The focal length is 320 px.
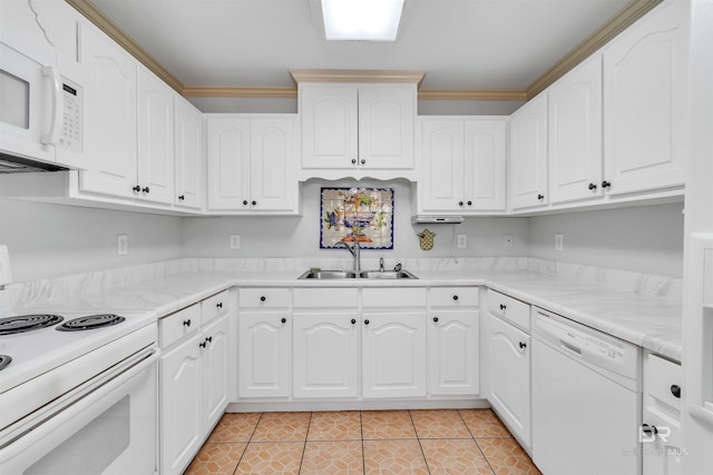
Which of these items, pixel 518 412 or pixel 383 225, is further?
pixel 383 225

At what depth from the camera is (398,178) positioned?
2.51 meters

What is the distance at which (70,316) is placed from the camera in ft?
3.89

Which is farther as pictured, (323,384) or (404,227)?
(404,227)

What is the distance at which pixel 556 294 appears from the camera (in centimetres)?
161

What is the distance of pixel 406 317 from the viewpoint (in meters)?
2.13

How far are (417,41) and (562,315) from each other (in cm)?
176

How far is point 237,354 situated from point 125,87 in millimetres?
1636

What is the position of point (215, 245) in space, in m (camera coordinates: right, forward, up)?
(-1.19, 2.67, -0.07)

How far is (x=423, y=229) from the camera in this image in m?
2.70

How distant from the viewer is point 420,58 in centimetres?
217

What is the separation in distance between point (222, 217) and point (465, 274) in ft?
6.66

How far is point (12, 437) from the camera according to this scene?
0.70 meters

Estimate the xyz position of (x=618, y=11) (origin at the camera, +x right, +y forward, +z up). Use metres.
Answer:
(1.43, 1.72, 1.23)

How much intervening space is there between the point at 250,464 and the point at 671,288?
2267mm

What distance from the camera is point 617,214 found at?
1.83 meters

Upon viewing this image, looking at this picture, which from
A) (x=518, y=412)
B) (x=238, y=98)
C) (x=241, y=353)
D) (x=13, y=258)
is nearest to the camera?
(x=13, y=258)

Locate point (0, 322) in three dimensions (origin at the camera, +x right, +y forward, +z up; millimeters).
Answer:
(-1190, 1060, -283)

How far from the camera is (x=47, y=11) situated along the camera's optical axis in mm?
1129

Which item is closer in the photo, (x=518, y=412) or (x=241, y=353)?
(x=518, y=412)

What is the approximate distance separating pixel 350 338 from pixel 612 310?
1.41m

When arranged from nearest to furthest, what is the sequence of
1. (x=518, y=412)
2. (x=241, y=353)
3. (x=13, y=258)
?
(x=13, y=258) → (x=518, y=412) → (x=241, y=353)

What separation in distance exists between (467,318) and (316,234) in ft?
4.41
